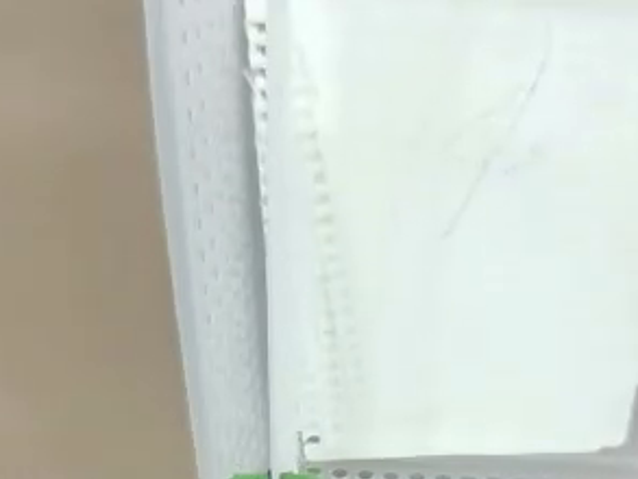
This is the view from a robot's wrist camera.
i need the depth for the held sheet @ (284, 179)
Give it in centimeters. Use a full sentence. -> The held sheet @ (284, 179) appears at a camera distance of 29.9 cm.
Measure the held sheet @ (284, 179) to the spot at pixel (20, 323), straight line. Give it in centimeters. Use a full sentence. -> The direct distance between the held sheet @ (284, 179) and the spot at pixel (20, 323) works out to 15.0 cm.
Is distance camera to the spot at pixel (545, 334) smaller than 18 cm? -> No.
Estimate the distance between the camera and the spot at pixel (57, 240). Give it in centimeters. Use a full sentence. -> Measured from the camera, the spot at pixel (57, 240) is 33.1 cm away.
